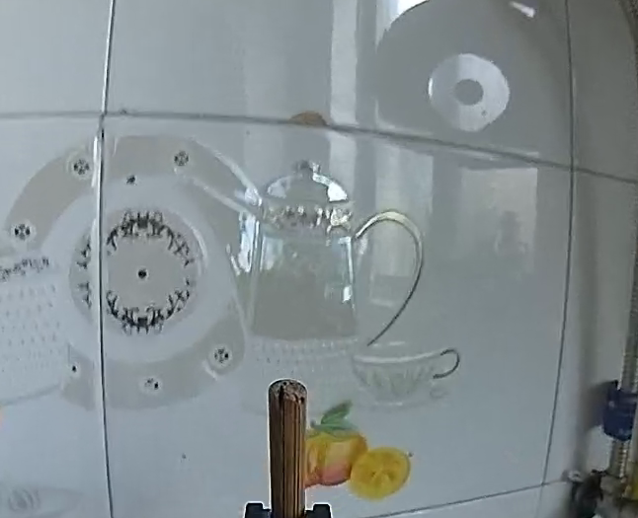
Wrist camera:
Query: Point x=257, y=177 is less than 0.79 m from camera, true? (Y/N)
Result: Y.
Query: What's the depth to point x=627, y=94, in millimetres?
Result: About 459 mm.
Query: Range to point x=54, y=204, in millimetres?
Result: About 299 mm.
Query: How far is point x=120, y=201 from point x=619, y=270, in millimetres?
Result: About 383 mm.
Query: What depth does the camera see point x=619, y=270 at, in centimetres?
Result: About 46.1 cm.
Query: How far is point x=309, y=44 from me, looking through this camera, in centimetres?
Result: About 35.1 cm.
